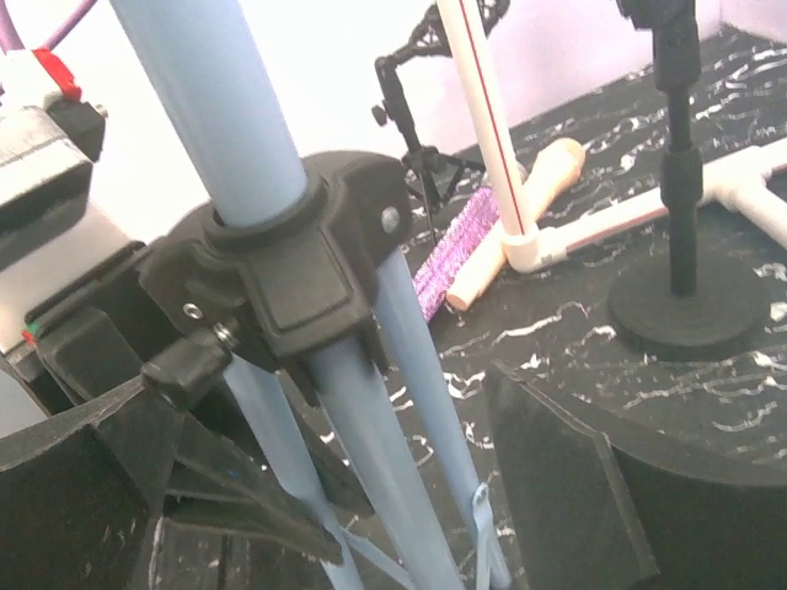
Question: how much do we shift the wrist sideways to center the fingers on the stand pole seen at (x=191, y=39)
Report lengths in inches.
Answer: left: 0.9

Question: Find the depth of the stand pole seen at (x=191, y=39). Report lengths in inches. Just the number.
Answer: 3.4

